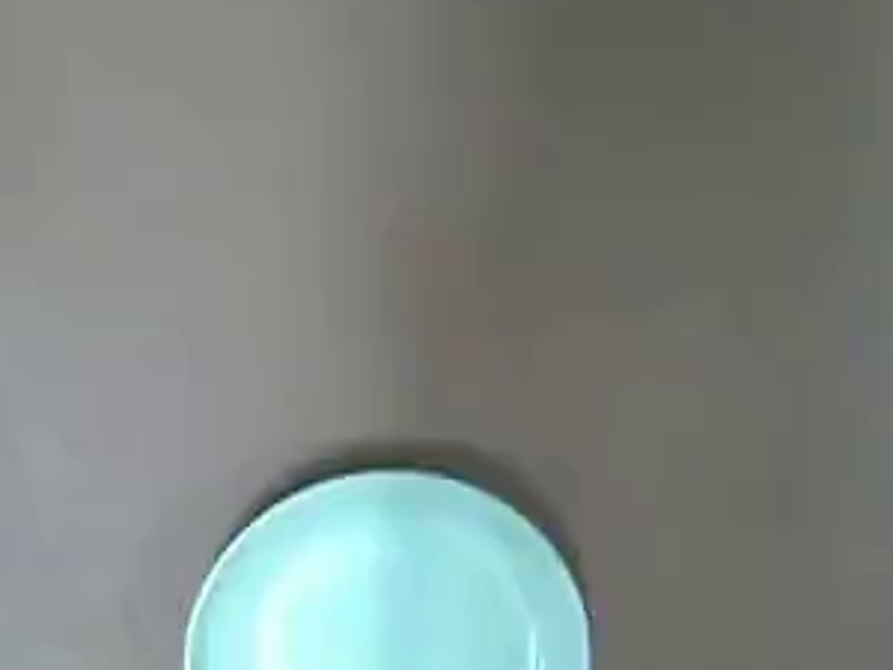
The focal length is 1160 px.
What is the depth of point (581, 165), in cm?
54.2
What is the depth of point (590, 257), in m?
0.55
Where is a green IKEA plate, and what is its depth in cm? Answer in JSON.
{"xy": [391, 644], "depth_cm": 58.7}
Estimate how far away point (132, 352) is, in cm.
55.6
